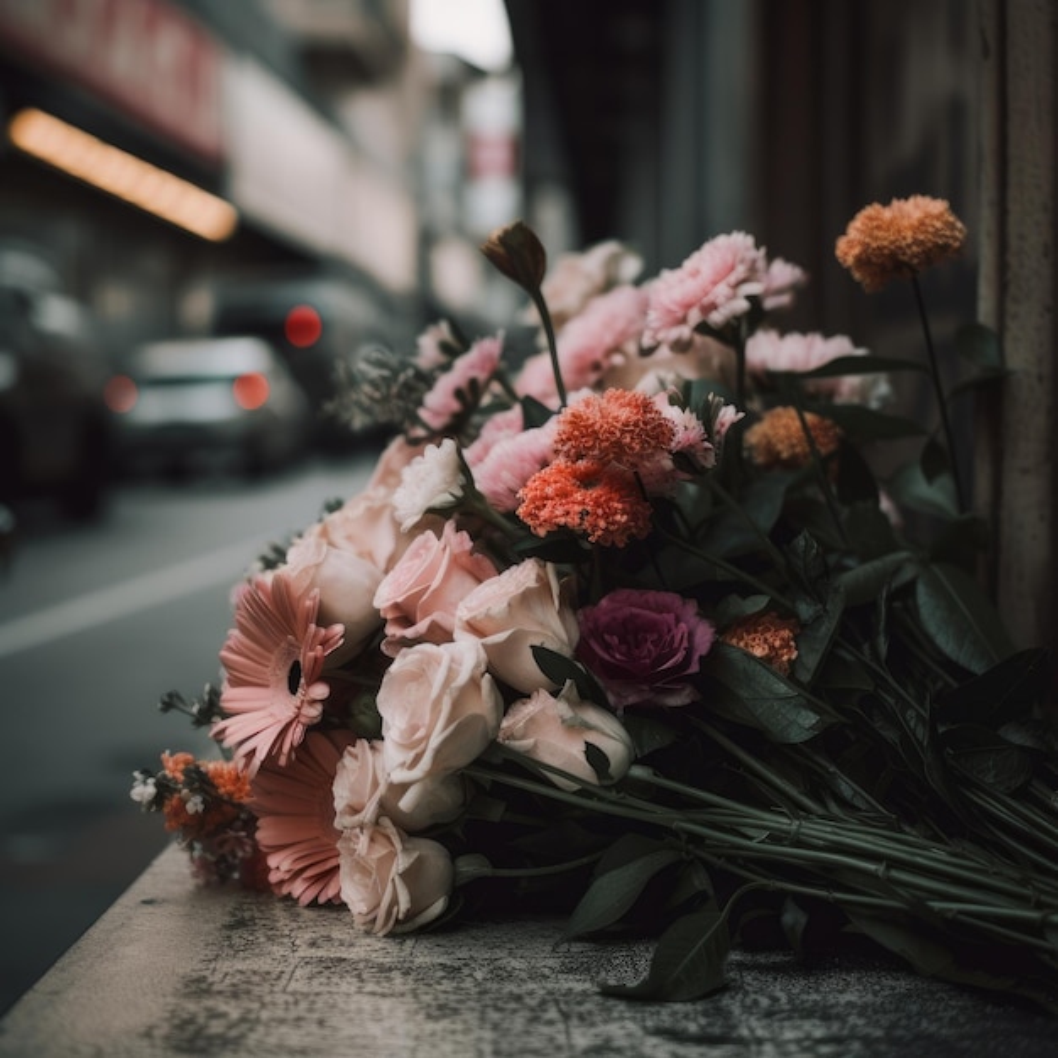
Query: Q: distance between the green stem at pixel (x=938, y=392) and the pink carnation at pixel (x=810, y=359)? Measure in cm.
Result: around 8.2 cm
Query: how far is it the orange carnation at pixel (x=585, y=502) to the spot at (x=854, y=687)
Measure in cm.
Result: around 15.4 cm
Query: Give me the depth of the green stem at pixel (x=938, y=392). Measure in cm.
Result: around 111.6 cm
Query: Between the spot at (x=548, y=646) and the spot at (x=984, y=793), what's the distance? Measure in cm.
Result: around 20.2 cm
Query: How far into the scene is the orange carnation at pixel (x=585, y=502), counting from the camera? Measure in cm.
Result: around 96.9 cm
